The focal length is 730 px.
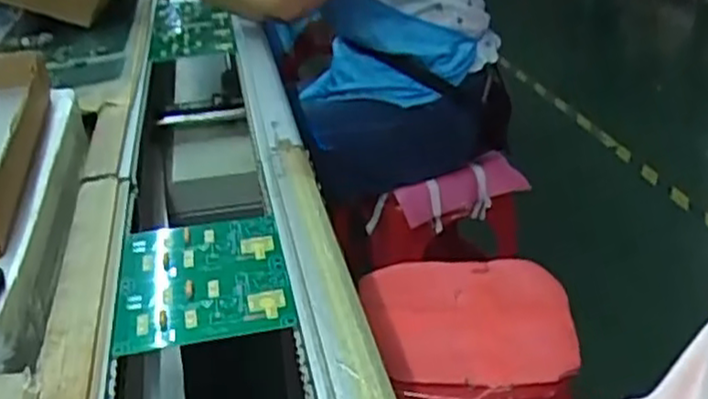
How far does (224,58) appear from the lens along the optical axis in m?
1.098

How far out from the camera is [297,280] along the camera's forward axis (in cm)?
57.2

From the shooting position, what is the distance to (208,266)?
612mm

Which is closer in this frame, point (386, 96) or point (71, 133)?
point (71, 133)

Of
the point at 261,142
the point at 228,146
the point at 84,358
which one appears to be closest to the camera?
the point at 84,358

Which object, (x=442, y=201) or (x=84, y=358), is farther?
(x=442, y=201)

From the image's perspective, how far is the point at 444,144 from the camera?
4.512ft

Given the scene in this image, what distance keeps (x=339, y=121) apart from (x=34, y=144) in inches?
23.18

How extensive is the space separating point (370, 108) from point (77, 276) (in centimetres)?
69.4

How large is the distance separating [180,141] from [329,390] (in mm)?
641

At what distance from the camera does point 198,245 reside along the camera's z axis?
2.104 ft

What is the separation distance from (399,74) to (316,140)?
173 millimetres

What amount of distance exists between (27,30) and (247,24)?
34.8cm

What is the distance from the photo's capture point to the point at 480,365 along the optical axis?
88.8 cm

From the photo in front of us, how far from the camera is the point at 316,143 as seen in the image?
1.202 m

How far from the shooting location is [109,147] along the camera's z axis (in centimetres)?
88.8

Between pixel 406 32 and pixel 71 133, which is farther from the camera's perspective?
pixel 406 32

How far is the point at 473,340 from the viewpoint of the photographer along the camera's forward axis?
0.930m

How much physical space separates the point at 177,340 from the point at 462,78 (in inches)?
30.30

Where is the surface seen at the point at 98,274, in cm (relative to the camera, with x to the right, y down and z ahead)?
(-20.7, 6.0, 59.3)

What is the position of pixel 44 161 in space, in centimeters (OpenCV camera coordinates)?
(-29.8, -3.7, 70.5)

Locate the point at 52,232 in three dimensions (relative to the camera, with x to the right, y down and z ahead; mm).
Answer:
(-283, 31, 688)

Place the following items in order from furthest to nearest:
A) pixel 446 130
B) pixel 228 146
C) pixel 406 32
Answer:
pixel 446 130
pixel 406 32
pixel 228 146
